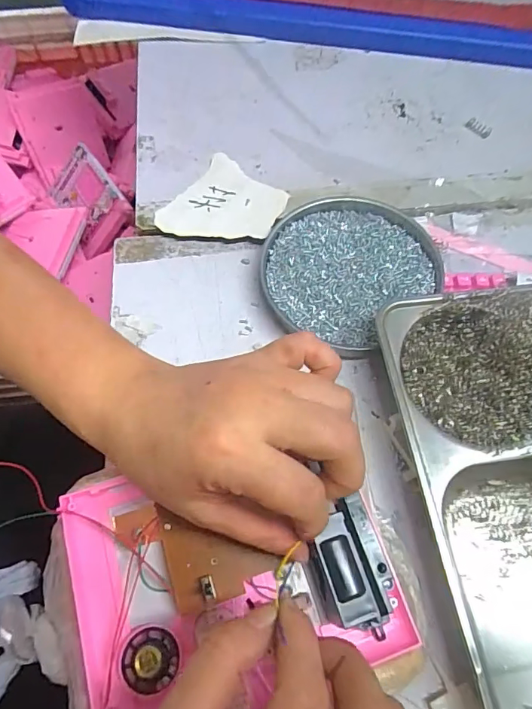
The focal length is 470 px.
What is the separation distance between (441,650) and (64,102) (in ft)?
2.96

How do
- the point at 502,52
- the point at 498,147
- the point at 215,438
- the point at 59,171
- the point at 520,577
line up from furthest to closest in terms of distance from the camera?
the point at 59,171 → the point at 502,52 → the point at 498,147 → the point at 520,577 → the point at 215,438

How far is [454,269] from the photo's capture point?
38.1 cm

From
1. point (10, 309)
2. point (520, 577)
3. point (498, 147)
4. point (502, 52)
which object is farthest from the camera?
point (502, 52)

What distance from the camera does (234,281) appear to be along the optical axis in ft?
1.24

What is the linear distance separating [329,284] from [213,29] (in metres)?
0.35

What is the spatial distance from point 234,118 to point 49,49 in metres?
0.81

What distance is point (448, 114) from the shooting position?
449mm

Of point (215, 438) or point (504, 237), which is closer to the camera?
point (215, 438)

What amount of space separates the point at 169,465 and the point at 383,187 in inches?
12.83

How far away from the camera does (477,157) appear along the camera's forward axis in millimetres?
426

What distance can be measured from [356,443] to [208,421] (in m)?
0.06

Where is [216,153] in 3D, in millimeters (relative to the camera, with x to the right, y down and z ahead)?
(-45, -184, 426)

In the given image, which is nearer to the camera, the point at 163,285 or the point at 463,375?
the point at 463,375

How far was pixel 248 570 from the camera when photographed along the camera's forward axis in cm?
25.2

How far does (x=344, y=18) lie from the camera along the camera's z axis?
1.615ft

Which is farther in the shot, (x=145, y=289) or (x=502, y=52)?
(x=502, y=52)

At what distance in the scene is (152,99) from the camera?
45.9 centimetres

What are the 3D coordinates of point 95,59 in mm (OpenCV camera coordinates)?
(-364, -629, 994)

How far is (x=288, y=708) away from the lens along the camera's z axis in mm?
158

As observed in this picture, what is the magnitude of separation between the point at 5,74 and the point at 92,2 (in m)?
0.55

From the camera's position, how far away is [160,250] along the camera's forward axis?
389 mm

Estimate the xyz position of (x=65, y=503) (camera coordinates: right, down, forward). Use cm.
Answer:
(-11.1, 8.3, 25.9)
